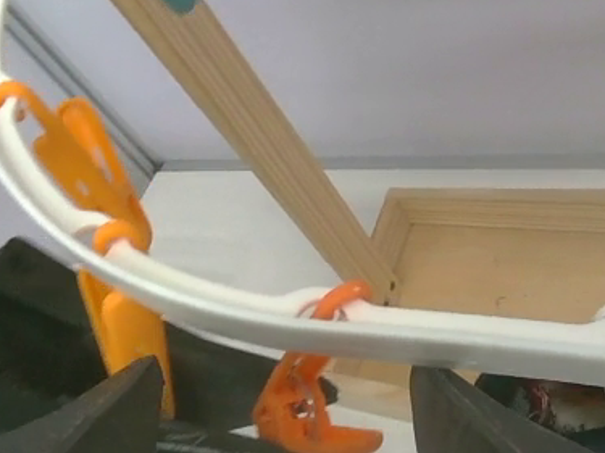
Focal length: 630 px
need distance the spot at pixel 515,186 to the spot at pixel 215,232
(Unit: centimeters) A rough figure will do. 40
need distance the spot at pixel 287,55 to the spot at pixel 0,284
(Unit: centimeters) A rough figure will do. 57
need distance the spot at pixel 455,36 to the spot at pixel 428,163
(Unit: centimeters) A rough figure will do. 19
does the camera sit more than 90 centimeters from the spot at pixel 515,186 no
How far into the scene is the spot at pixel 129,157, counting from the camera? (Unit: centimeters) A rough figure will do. 103
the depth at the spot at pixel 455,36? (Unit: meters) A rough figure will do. 0.62
